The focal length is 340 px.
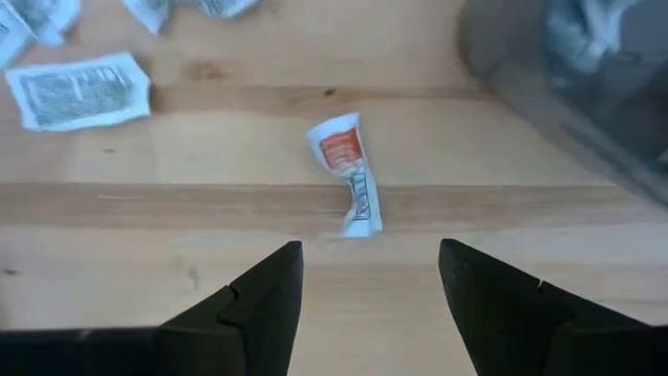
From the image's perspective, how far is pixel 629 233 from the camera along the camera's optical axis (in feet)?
0.58

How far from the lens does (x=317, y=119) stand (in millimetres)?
159

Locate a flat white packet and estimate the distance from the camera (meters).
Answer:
(79, 93), 0.154 meters

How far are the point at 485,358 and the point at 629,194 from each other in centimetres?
14.9

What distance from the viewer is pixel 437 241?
0.18 metres

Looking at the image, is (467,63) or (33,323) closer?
(467,63)

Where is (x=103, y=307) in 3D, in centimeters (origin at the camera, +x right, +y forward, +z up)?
(-13.3, 19.5, -6.9)

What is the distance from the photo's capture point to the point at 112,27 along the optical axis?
0.15 metres

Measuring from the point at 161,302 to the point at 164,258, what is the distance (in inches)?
1.19

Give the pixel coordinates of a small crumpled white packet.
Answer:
(345, 172)

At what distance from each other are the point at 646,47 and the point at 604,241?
0.314ft

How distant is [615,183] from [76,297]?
296 mm

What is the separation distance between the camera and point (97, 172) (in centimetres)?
16.9

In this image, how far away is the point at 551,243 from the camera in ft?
0.59

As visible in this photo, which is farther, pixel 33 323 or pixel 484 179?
pixel 33 323

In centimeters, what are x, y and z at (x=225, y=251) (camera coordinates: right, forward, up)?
(-5.8, 18.4, -3.4)

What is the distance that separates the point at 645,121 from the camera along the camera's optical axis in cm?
15.3

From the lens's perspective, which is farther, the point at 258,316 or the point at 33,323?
the point at 33,323

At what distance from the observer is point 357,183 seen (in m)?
0.17
